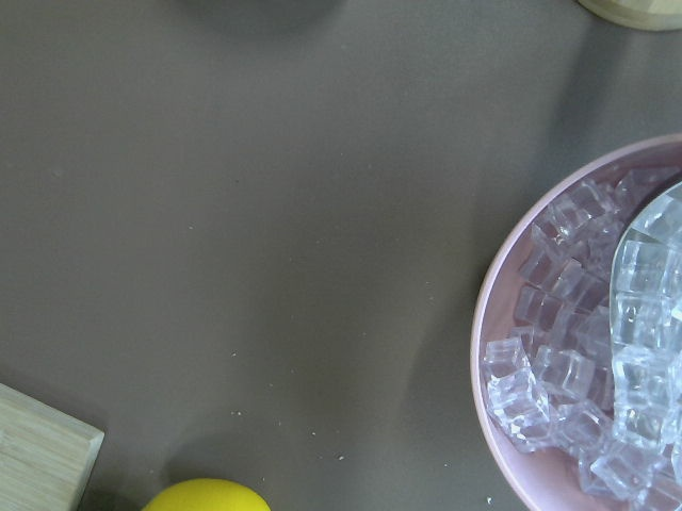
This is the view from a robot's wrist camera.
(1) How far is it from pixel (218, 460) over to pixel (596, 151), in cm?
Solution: 32.2
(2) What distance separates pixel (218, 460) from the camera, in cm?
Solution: 33.7
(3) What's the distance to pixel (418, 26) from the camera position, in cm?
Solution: 31.9
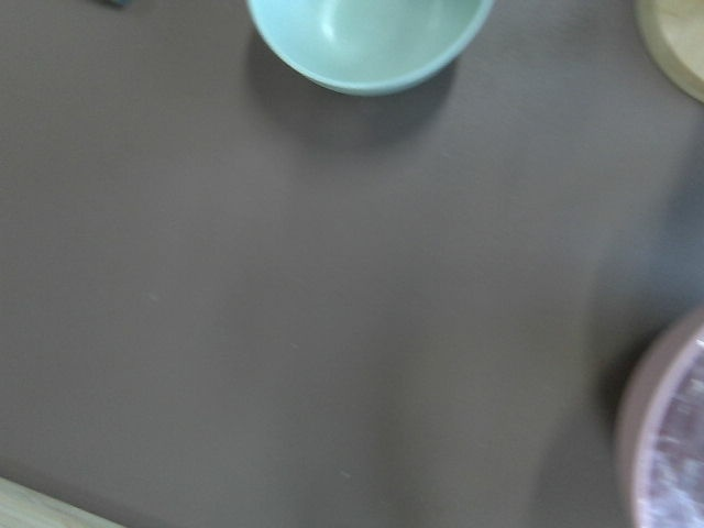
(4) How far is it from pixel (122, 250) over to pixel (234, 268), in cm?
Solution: 7.8
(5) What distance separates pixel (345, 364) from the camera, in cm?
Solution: 32.7
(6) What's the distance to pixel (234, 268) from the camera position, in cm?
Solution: 33.4
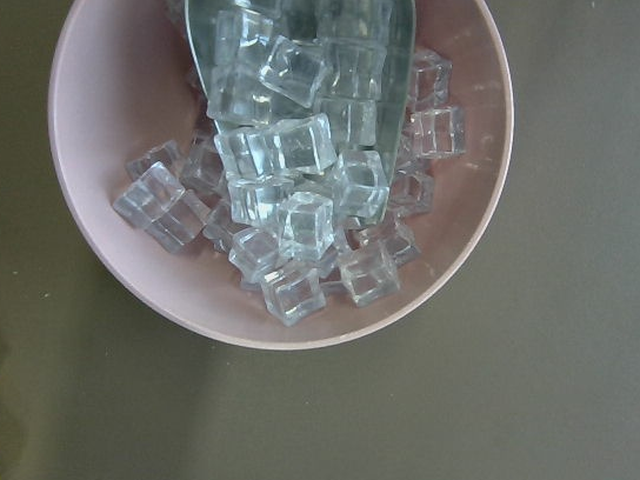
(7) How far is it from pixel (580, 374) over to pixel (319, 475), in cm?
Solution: 18.2
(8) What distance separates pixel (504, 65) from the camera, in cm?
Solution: 22.5
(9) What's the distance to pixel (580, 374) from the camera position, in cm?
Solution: 34.6
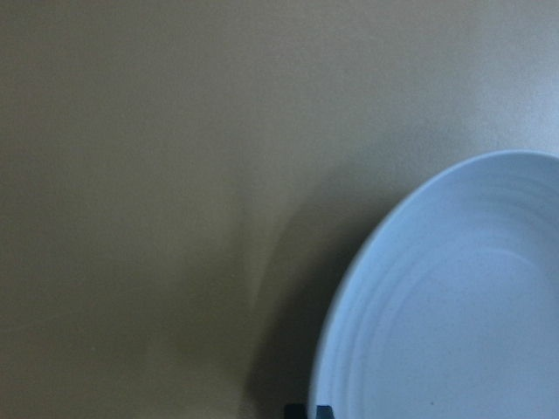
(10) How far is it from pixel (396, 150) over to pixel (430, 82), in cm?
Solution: 4.4
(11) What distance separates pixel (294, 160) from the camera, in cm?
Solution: 17.9
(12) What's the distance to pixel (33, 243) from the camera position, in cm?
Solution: 14.0
